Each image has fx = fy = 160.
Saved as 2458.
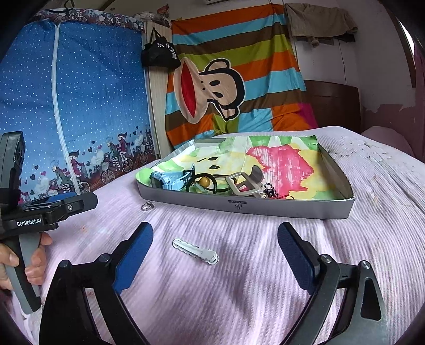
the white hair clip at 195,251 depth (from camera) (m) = 0.168
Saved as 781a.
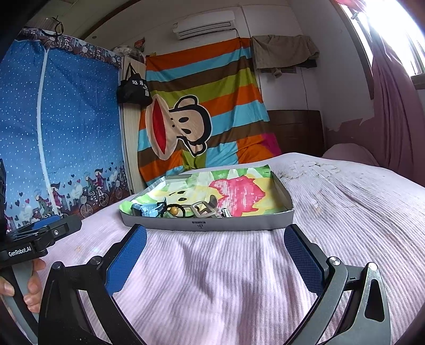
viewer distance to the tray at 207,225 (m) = 0.265
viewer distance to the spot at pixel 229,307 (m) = 0.135
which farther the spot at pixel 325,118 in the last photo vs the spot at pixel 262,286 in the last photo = spot at pixel 325,118 in the last photo
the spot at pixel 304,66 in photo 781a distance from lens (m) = 1.314
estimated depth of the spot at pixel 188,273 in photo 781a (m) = 0.190
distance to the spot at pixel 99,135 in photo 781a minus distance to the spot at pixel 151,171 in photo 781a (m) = -0.520
